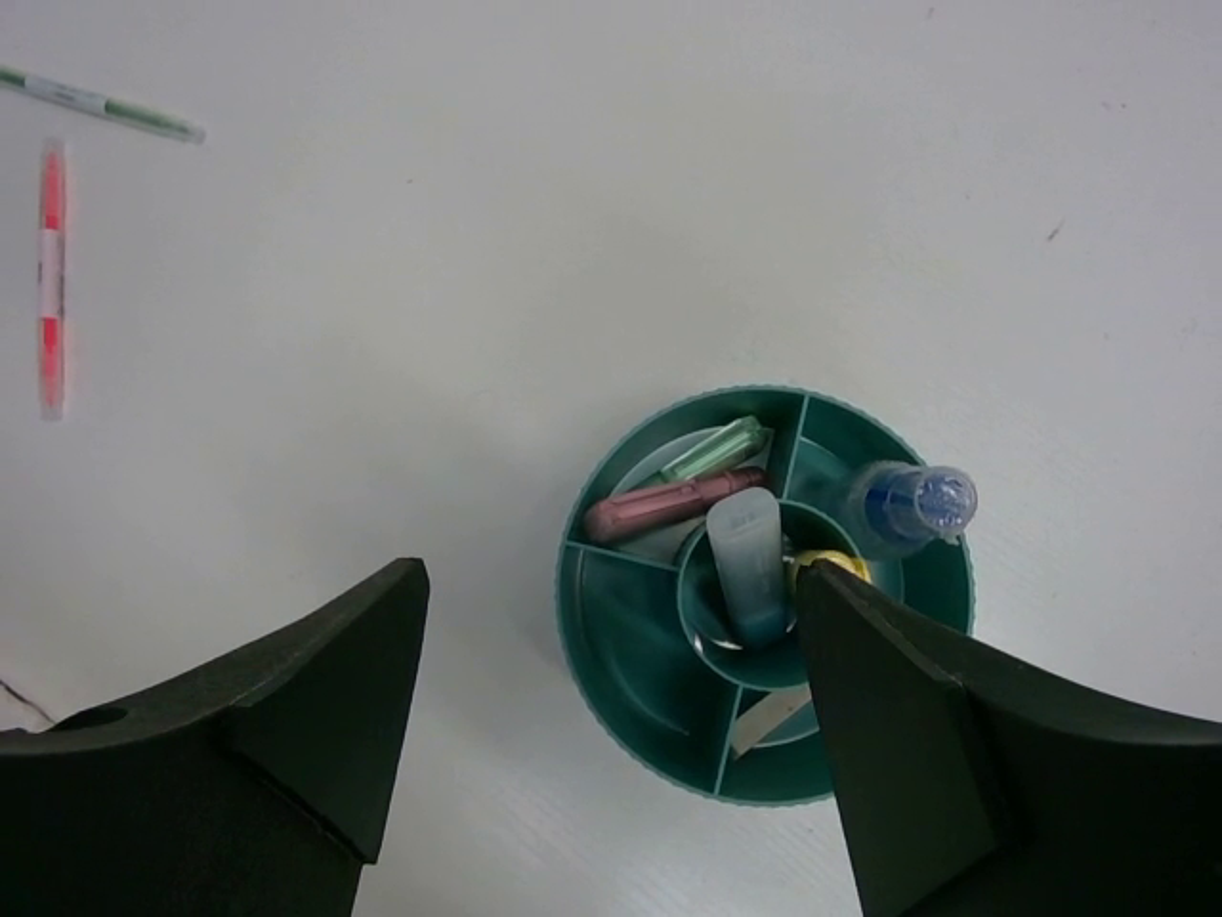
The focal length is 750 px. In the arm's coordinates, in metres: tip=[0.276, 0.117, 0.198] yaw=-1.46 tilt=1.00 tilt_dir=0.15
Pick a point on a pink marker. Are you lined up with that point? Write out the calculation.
Pink marker: pixel (52, 157)
Going straight down, the gripper lands at: (639, 577)
Error right in the picture ≈ -0.316 m
Error up in the picture ≈ 0.228 m
Picture right, in the arm's axes = (cos(yaw), sin(yaw)) = (cos(-1.46), sin(-1.46)) = (0.111, -0.994)
Picture up, in the arm's axes = (-sin(yaw), cos(yaw)) = (0.994, 0.111)
Move = error right × picture right + error up × picture up = -0.316 × (0.111, -0.994) + 0.228 × (0.994, 0.111) = (0.192, 0.339) m
Target = tip + move = (0.276, 0.117) + (0.192, 0.339) = (0.468, 0.456) m
Distance to move = √(0.192² + 0.339²) = 0.390 m
Lined up (within 0.02 m)? 0.390 ≥ 0.02, so no
